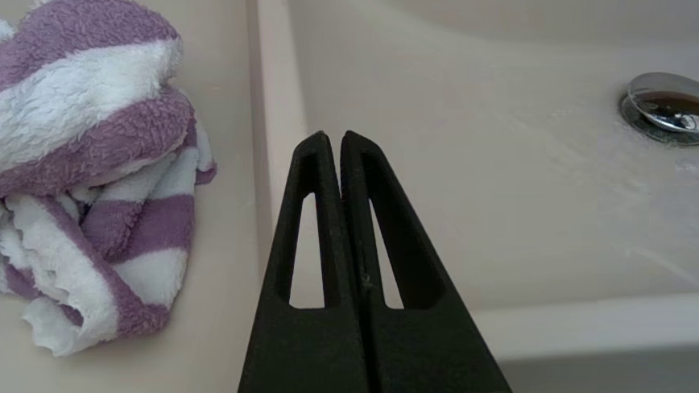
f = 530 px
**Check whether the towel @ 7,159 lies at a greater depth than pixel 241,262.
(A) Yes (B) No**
B

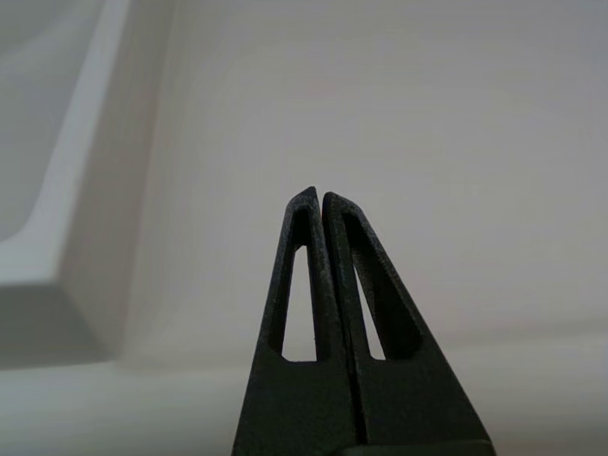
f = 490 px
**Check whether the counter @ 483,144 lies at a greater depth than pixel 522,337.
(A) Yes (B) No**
A

